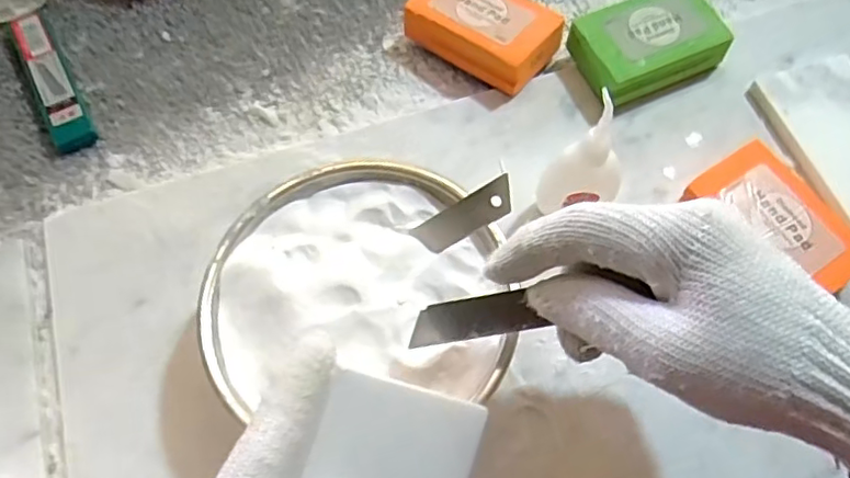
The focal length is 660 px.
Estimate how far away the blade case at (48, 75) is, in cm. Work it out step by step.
Opposite edges: (20, 18), (80, 150)
Actual size ≈ 9.4 cm
Size in pixels = √((80 − 20)² + (150 − 18)²) = 145 px
Distance from the camera = focal length × actual size ÷ size in pixels = 660 × 9.4 ÷ 145 = 42.8 cm
